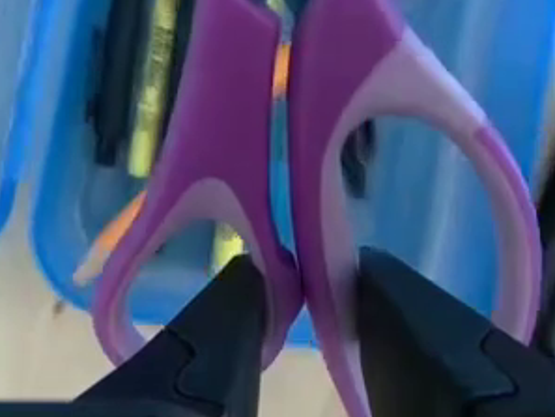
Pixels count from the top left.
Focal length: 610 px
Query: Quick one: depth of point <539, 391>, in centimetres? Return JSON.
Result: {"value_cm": 6.2}
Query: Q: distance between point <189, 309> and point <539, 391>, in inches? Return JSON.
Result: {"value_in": 1.6}
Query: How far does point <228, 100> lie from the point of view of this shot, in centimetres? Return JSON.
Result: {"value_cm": 9.1}
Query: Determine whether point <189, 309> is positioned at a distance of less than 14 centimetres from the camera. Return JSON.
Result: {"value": true}
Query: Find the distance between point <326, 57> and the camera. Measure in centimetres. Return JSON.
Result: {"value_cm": 8.7}
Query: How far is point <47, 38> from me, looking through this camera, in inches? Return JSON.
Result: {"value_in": 7.1}
